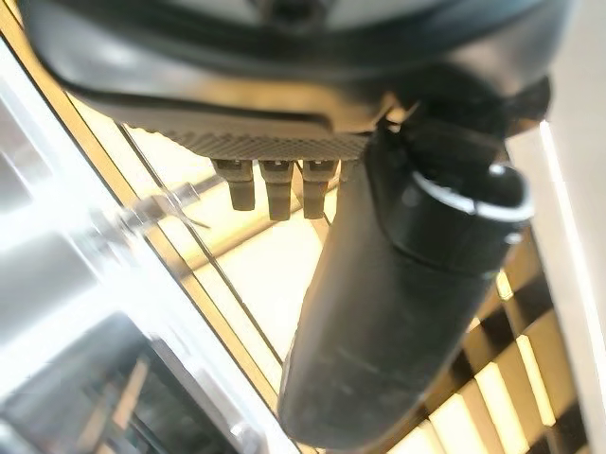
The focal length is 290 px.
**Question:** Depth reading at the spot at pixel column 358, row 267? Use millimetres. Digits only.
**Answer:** 65

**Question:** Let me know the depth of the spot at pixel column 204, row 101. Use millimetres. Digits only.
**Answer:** 55

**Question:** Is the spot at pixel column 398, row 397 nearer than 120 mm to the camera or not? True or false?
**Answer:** True.

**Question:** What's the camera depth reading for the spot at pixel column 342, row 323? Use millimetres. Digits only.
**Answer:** 71

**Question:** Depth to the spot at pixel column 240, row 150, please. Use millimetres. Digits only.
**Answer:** 80

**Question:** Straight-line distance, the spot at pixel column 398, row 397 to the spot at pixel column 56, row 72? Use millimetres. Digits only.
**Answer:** 103

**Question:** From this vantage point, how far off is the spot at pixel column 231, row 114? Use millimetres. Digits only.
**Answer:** 59

